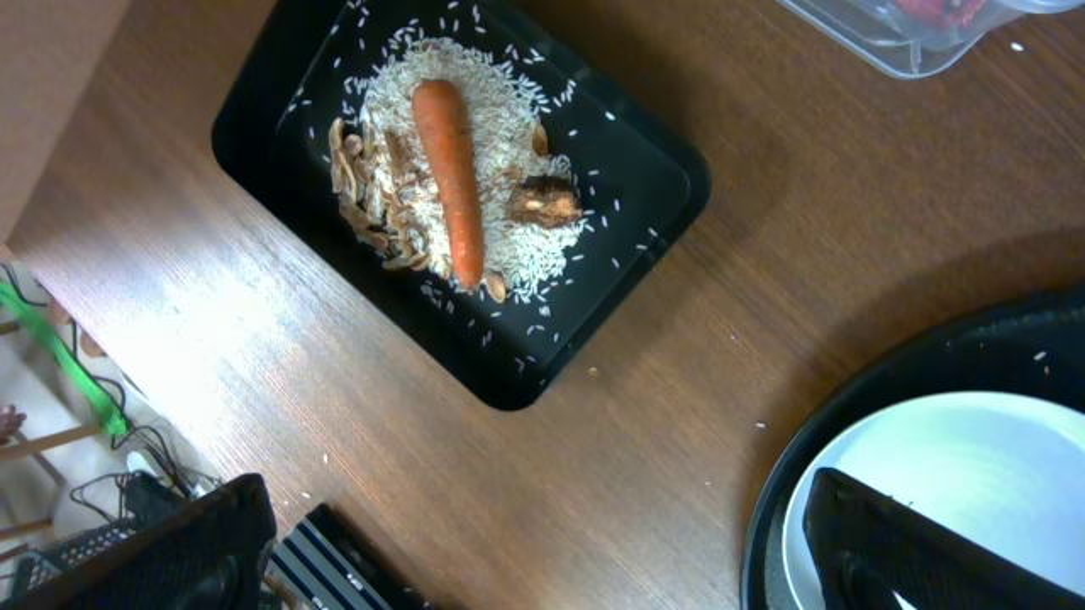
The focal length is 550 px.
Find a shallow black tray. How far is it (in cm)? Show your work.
Location: (289, 95)
Edges: (343, 273), (551, 38)
Apparent size = √((551 − 343)² + (273 − 38)²) = 314 px
Physical size ≈ 19.6 cm
Depth = focal length × physical size / apparent size = 550 × 19.6 / 314 = 34.3 cm
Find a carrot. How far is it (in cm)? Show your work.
Location: (438, 107)
Edges: (432, 80), (481, 276)
Apparent size = √((481 − 432)² + (276 − 80)²) = 202 px
Physical size ≈ 11.8 cm
Depth = focal length × physical size / apparent size = 550 × 11.8 / 202 = 32.1 cm
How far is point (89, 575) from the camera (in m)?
0.061
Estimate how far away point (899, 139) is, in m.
0.292
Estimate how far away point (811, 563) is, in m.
0.328
